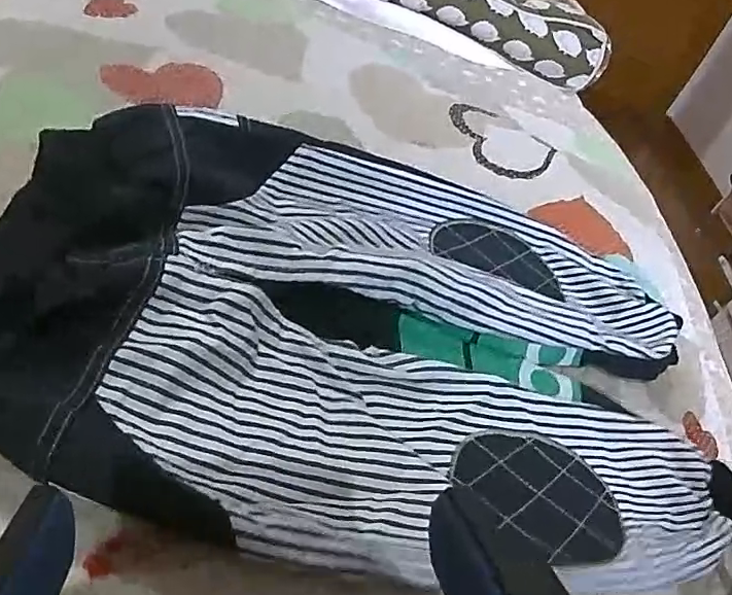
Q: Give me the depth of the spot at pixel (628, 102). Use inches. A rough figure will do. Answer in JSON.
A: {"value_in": 119}
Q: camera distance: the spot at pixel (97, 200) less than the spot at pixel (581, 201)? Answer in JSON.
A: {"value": true}
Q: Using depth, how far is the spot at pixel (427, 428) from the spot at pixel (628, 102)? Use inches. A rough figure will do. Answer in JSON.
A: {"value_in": 128}
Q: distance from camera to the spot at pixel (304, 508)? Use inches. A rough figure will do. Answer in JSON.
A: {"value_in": 10}
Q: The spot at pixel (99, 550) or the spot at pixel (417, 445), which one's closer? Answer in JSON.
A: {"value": "spot at pixel (99, 550)"}
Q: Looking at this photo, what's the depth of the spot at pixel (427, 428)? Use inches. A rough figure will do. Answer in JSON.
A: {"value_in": 12}
